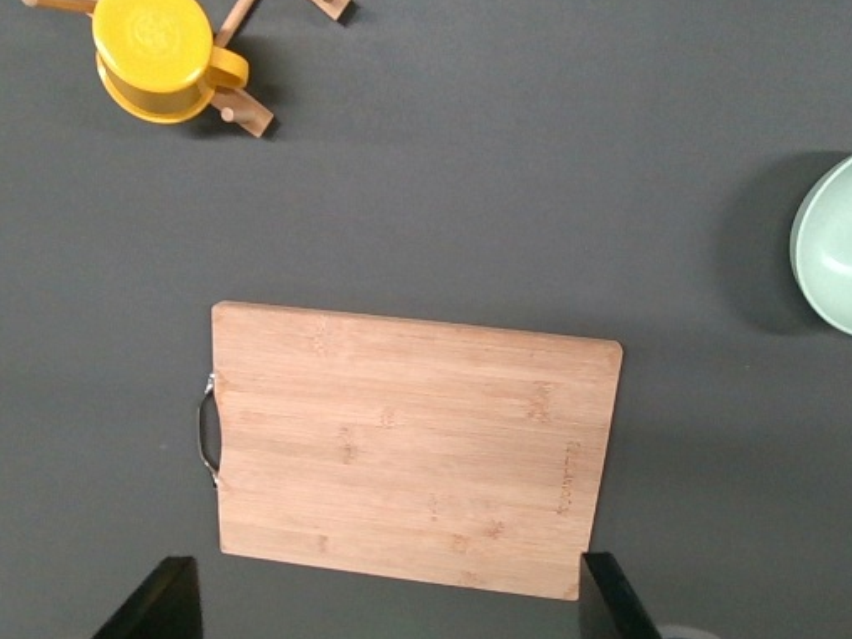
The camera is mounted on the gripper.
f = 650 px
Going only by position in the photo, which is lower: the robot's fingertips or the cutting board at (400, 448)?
the robot's fingertips

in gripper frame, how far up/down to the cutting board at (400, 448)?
54 millimeters down

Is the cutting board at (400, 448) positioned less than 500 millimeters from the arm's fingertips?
yes

